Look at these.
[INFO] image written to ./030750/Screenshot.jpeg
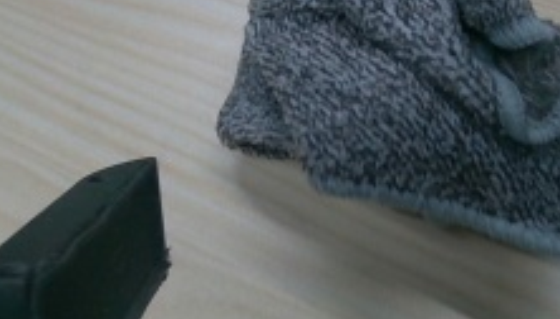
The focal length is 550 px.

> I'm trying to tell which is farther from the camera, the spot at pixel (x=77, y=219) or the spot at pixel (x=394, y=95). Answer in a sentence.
The spot at pixel (x=394, y=95) is the more distant one.
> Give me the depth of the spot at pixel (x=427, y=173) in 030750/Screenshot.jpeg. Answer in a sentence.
The camera is 12.0 cm from the spot at pixel (x=427, y=173) in 030750/Screenshot.jpeg.
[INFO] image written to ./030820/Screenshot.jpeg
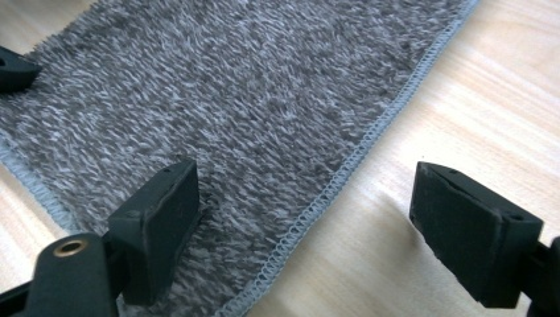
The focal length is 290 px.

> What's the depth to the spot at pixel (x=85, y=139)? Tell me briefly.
Somewhere near 9.9 cm.
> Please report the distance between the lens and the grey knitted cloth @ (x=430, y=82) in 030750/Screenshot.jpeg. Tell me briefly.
Around 11.5 cm.
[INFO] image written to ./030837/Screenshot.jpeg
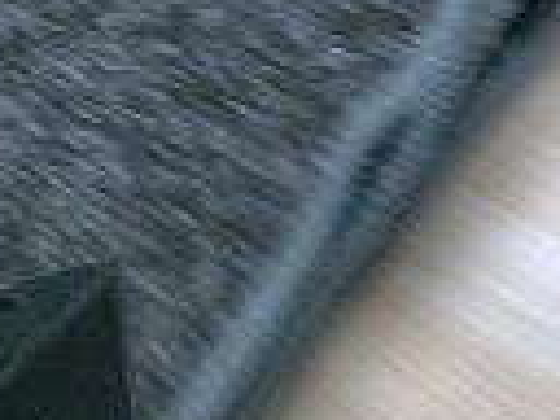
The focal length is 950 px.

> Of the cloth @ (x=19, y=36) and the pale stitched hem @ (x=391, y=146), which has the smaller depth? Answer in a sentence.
The pale stitched hem is nearer the lens.
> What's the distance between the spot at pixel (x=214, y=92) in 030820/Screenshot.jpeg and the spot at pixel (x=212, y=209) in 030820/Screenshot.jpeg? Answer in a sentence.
They're about 4.5 cm apart.
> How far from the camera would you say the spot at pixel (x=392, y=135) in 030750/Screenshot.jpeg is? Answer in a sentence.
The depth is 11.9 cm.
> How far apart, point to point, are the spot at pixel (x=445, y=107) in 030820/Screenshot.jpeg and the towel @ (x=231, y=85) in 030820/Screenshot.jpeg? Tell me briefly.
Around 9.2 cm, point to point.
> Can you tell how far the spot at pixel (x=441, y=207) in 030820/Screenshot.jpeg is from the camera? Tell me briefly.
Estimated at 7.6 cm.
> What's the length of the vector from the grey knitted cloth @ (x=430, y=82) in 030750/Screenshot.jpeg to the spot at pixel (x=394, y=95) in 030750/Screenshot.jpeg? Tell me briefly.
About 0.8 cm.
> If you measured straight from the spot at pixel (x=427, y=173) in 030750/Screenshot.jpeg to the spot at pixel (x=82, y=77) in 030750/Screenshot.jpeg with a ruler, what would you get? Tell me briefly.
Around 15.4 cm, point to point.
